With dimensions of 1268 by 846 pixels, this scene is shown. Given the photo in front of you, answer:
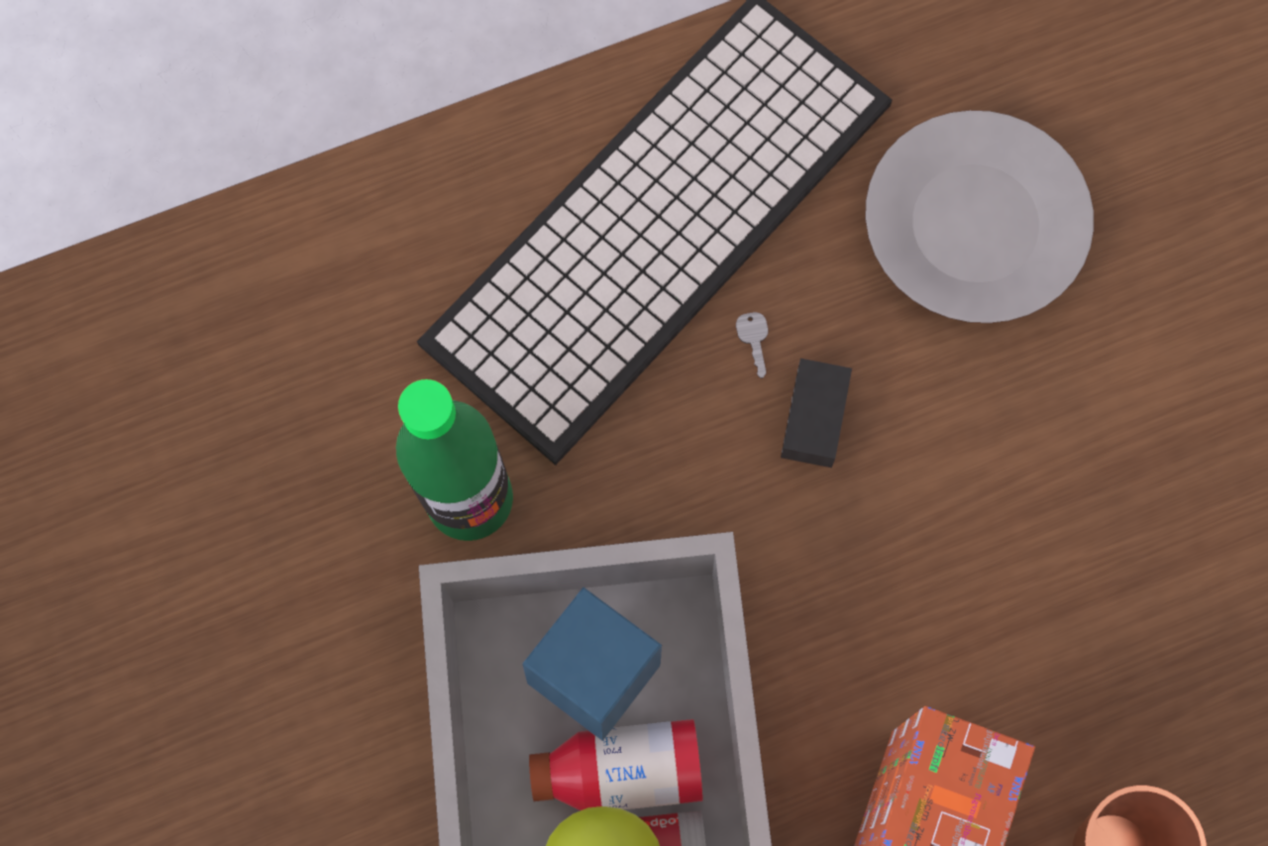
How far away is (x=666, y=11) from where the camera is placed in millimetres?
2206

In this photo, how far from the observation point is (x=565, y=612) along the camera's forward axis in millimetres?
1087

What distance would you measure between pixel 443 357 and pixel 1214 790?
0.59 m

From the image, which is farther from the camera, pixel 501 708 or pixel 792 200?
pixel 792 200

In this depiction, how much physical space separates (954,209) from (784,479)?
232mm

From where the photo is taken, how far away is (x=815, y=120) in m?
1.26

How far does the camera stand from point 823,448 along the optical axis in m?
1.19

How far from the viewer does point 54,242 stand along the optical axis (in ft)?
7.01

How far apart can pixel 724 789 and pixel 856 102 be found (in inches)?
19.28

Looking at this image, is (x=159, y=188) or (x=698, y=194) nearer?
(x=698, y=194)

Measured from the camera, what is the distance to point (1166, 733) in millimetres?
1162

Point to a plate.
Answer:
[979, 216]

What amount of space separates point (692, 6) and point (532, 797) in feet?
4.29

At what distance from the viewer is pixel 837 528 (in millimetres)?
1202

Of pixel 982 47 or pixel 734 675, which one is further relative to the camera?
pixel 982 47

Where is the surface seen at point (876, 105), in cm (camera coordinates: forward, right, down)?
(126.8, 17.3, -22.7)

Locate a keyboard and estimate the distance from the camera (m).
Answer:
[653, 227], 1.243 m

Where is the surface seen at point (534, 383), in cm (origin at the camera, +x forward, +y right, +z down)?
(121.8, -6.8, -2.7)

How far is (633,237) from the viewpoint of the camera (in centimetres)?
124.2
